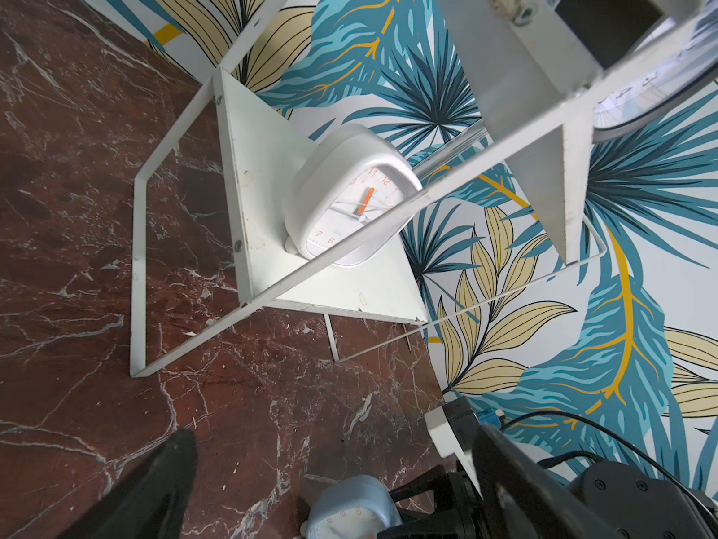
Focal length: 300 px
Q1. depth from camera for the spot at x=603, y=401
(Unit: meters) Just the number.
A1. 0.661

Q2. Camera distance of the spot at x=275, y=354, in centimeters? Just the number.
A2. 38.2

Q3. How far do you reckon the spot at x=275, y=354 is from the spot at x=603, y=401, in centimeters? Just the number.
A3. 68.2

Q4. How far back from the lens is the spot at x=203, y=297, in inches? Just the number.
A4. 12.9

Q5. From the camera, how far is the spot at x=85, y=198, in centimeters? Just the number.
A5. 26.6

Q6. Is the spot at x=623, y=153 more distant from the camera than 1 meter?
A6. No

